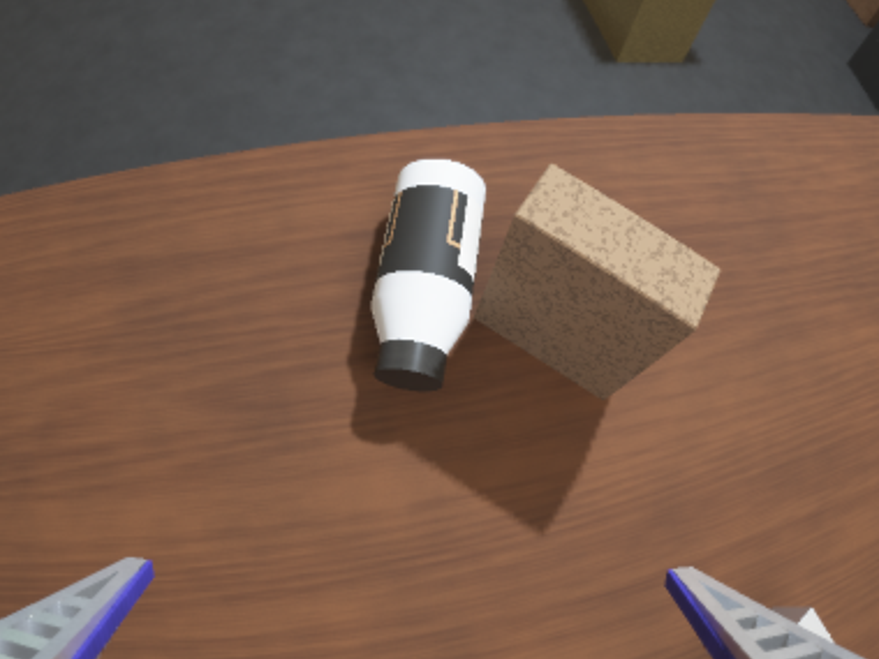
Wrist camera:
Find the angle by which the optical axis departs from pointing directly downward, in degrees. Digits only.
22

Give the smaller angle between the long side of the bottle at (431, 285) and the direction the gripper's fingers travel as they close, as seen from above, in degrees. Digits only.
82

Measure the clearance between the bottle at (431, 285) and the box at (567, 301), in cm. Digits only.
0.4

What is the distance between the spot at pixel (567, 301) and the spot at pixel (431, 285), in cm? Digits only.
5.7

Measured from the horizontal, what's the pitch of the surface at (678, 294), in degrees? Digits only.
0

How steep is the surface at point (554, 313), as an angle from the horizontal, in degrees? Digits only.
90

